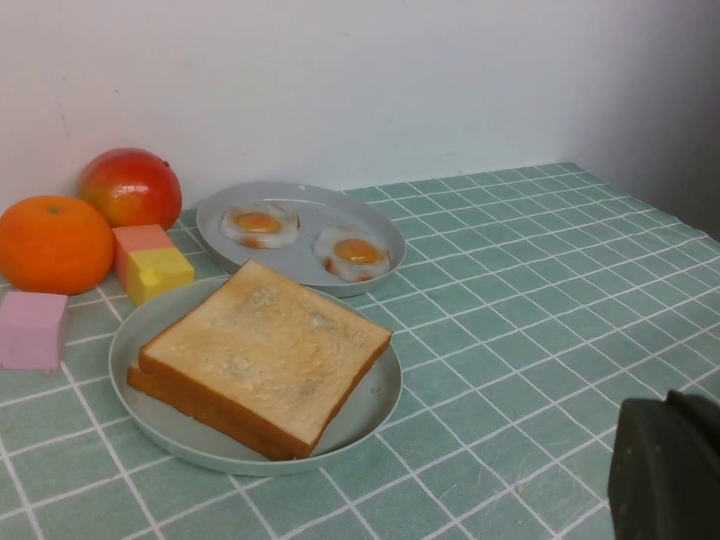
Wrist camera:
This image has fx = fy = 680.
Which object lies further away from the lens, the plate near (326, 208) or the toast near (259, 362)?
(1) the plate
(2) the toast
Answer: (1)
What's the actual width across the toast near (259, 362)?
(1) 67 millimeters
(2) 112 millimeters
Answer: (2)
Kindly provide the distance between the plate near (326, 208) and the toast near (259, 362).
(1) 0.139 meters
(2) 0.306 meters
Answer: (2)
